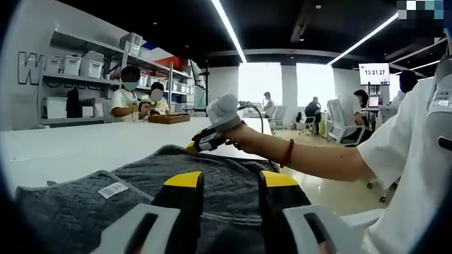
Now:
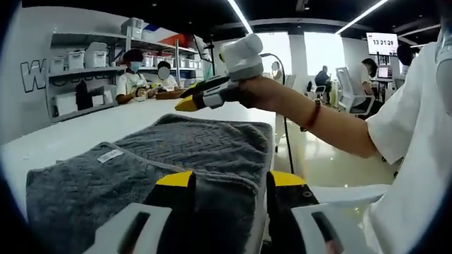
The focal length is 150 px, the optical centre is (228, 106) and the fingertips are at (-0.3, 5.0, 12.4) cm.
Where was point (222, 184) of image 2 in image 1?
[253, 227]
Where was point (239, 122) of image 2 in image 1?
[245, 159]
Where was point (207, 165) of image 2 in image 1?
[228, 208]
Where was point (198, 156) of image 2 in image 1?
[215, 197]
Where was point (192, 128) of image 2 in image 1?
[197, 163]
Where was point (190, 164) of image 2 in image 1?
[210, 206]
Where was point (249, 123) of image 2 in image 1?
[255, 161]
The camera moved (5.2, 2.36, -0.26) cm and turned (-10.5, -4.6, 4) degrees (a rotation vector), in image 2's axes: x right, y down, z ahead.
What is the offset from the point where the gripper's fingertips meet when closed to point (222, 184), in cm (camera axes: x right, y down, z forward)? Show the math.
Match in image 1: (253, 227)
Lens distortion: too large to triangulate
Depth by eye ≈ 14.5 cm
Right of the camera ≈ -0.6 cm
Down from the camera ≈ 8.3 cm
Offset = (right, down, depth) − fingertips = (-0.6, 8.3, 14.5) − (-0.3, 5.0, 12.4) = (-0.3, 3.3, 2.1) cm
Would the fingertips close on that exact spot? no
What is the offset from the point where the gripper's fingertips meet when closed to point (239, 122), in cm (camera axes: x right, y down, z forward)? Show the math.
Match in image 1: (245, 159)
Lens distortion: small
Without the rotation = (245, 159) rotated by (10.5, 4.6, -4) degrees = (259, 128)
Parallax in x = 259 − 239 = 20 px
Pixels from centre = 259 − 228 = 31 px
Depth = (focal length × move right − pixels from centre × move ahead) ÷ parallax = (150 × 5.2 − 31 × (-0.26)) ÷ 20 = (780 − (-8.06)) ÷ 20 = 788.06 ÷ 20 = 39.4 cm
Right of the camera ≈ 3.0 cm
Down from the camera ≈ 4.1 cm
Offset = (right, down, depth) − fingertips = (3.0, 4.1, 39.4) − (-0.3, 5.0, 12.4) = (3.3, -0.9, 27.0) cm
Would the fingertips close on that exact spot? no
